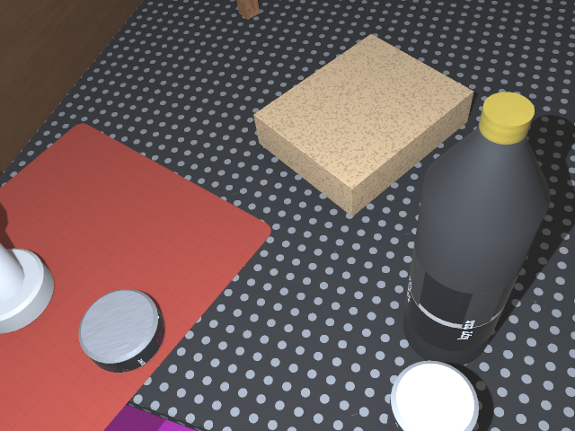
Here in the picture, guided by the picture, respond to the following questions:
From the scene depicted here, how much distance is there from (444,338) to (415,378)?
9.1 cm

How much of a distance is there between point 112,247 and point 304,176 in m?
0.253

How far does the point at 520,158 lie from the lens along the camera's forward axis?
36.7cm

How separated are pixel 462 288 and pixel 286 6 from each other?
2.189 feet

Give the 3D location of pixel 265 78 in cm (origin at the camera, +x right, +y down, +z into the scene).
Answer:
(-3.3, -20.5, 86.0)

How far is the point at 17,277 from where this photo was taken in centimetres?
63.4

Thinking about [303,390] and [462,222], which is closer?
[462,222]

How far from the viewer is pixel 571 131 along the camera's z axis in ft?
2.432

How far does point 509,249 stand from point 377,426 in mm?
242

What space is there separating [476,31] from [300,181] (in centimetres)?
38.6

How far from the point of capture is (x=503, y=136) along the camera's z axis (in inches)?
13.82

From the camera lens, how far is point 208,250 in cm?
68.8

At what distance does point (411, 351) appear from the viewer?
23.24 inches

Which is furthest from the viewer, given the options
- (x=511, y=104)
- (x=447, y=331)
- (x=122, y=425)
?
(x=122, y=425)

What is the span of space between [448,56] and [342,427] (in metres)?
0.562

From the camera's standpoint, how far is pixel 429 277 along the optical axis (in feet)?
1.535

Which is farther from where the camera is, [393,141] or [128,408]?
[128,408]

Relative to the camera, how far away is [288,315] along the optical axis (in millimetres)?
628

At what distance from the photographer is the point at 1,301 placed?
0.630m

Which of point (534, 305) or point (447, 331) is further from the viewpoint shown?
point (534, 305)

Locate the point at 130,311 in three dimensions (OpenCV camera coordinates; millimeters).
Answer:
(-166, 101, 609)

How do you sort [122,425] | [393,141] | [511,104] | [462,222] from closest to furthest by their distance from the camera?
[511,104] → [462,222] → [393,141] → [122,425]

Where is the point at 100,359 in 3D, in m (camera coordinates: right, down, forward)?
(-0.190, 0.146, 0.583)
